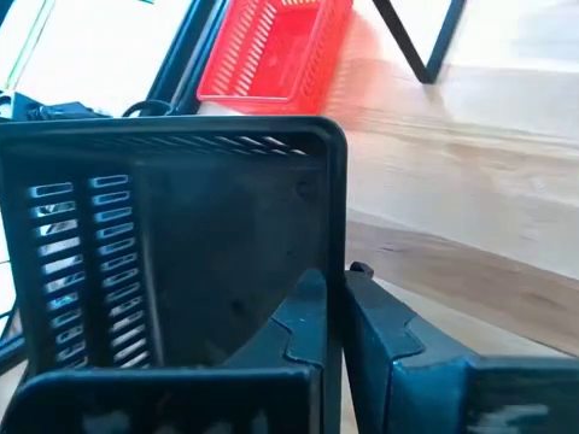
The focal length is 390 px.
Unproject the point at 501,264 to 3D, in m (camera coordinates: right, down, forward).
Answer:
(0.139, 0.031, 0.253)

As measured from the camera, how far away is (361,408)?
7.8 centimetres

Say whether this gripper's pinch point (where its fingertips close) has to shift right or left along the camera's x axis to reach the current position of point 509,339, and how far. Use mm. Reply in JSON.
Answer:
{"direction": "right", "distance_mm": 125}

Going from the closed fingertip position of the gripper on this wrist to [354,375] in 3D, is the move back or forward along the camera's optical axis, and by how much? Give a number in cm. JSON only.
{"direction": "back", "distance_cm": 2.6}

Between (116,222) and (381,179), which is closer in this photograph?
(116,222)

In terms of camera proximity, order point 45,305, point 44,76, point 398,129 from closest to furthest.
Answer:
point 45,305 → point 398,129 → point 44,76

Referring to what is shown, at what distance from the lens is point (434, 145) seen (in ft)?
0.978

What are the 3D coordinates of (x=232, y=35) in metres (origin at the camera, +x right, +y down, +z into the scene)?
(-0.056, -0.178, 0.382)

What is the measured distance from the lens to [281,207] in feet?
0.499

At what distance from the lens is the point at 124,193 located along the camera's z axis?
0.551 ft

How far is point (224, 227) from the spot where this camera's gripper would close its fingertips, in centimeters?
6.7

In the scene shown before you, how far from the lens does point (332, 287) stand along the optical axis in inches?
3.75

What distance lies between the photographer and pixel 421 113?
311 millimetres

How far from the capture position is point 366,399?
75 mm

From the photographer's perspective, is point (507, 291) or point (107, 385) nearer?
point (107, 385)

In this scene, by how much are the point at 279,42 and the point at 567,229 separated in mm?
318

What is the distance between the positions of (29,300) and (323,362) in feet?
0.410

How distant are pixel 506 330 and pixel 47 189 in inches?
10.17

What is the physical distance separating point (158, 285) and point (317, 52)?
0.251 meters

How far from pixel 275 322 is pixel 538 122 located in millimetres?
273

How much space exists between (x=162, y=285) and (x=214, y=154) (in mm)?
65

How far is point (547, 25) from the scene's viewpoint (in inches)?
11.02

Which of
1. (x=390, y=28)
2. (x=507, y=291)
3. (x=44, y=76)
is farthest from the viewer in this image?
(x=44, y=76)

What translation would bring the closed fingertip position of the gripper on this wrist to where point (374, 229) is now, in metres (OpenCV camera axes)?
(0.055, -0.009, 0.196)

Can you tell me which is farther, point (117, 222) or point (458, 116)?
point (458, 116)

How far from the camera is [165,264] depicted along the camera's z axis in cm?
17.3

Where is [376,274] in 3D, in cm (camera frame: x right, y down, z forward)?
(6.6, 4.3, 29.4)
